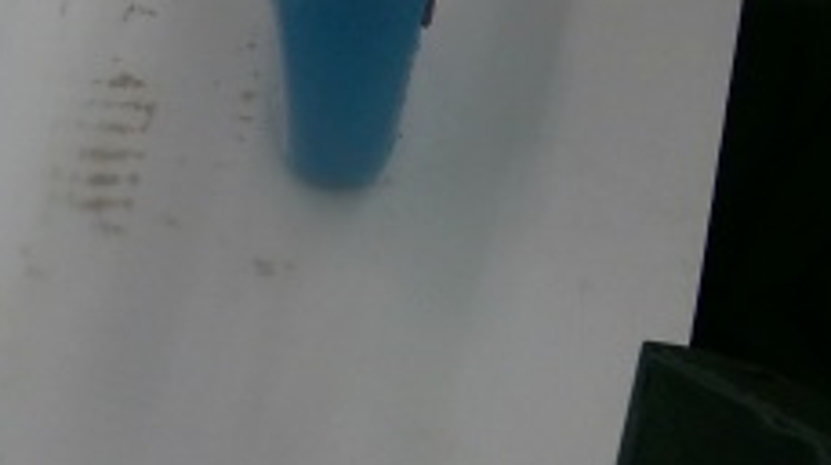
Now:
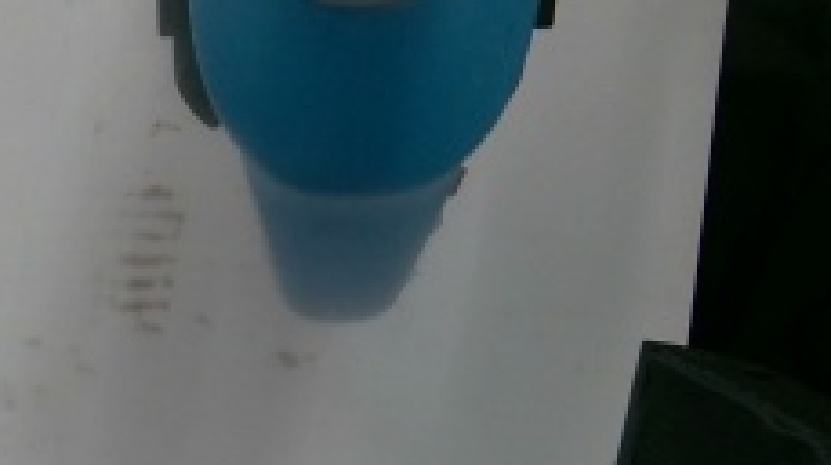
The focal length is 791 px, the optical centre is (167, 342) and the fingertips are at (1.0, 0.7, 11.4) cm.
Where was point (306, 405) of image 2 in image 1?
[281, 317]
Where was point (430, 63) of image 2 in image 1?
out of view
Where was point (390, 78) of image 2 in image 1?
out of view
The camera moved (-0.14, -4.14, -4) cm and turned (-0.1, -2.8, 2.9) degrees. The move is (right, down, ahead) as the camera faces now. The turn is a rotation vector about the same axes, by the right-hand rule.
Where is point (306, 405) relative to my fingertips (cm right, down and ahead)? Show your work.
Match in image 1: (281, 317)
Lens distortion: small
Corrected for the turn = (281, 317) rotated by (0.1, 2.8, -2.9) degrees = (319, 309)
Parallax in y = 309 - 405 = -96 px
Pixels from centre = 309 - 342 = -33 px
Depth = (focal length × move down - pixels from centre × move ahead) / parallax = (791 × (-4.14) - (-33) × (-4)) / (-96) = (-3274.74 - 132) / (-96) = -3406.74 / (-96) = 35.5 cm
Right of the camera = (x - centre x) × depth / focal length = (306 - 167) × 35.5 / 791 = 6.2 cm
Down from the camera = (y - centre y) × depth / focal length = (405 - 342) × 35.5 / 791 = 2.8 cm
From the fingertips = (right, down, depth) - fingertips = (6.2, 2.8, 35.5) - (1.0, 0.7, 11.4) = (5.2, 2.1, 24.1) cm
Would the fingertips close on that exact spot? no
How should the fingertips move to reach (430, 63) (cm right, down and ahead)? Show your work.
Match in image 1: out of view, so can't triangulate
Depth ≈ 10.8 cm
Right of the camera = (x - centre x) × depth / focal length = (430 - 167) × 10.8 / 791 = 3.6 cm
Down from the camera = (y - centre y) × depth / focal length = (63 - 342) × 10.8 / 791 = -3.8 cm
From the fingertips = (right, down, depth) - fingertips = (3.6, -3.8, 10.8) - (1.0, 0.7, 11.4) = (2.6, -4.5, -0.6) cm
Would the fingertips close on that exact spot? no
